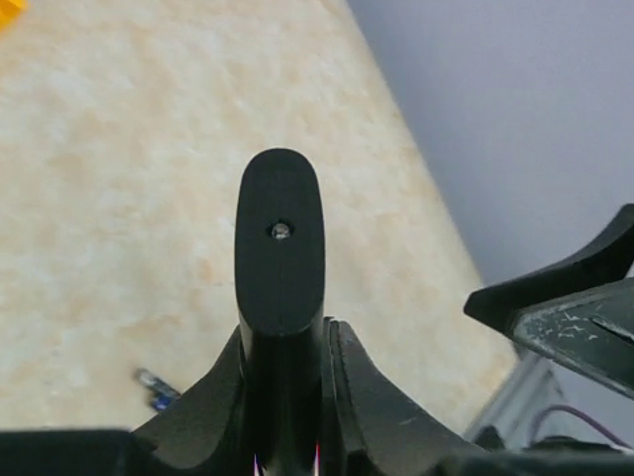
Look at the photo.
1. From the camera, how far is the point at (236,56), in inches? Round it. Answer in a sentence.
The distance between the lens and the point at (236,56) is 23 inches.
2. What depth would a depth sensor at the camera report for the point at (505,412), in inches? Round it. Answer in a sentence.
The range from the camera to the point at (505,412) is 28 inches.
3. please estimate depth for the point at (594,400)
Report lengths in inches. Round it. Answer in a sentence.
In this image, the depth of the point at (594,400) is roughly 32 inches.
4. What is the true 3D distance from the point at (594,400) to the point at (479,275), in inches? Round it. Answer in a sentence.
A straight line from the point at (594,400) to the point at (479,275) would be 9 inches long.
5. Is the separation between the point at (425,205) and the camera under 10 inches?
No
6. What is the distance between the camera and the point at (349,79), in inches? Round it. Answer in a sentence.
The point at (349,79) lies at roughly 29 inches from the camera.
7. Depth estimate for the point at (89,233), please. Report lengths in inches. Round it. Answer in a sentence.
The point at (89,233) sits 16 inches from the camera.
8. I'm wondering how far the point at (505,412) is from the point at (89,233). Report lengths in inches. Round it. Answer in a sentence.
The estimated distance from the point at (505,412) to the point at (89,233) is 22 inches.
